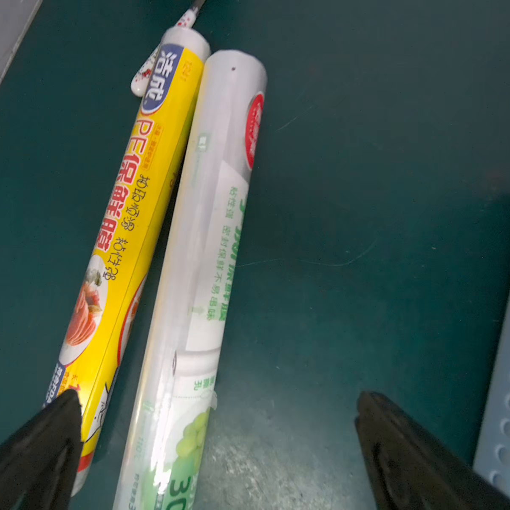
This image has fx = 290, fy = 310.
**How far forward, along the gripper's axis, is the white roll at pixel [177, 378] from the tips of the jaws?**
5.3 cm.

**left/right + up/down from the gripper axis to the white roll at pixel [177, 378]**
2.7 cm to the left; 5.0 cm down.

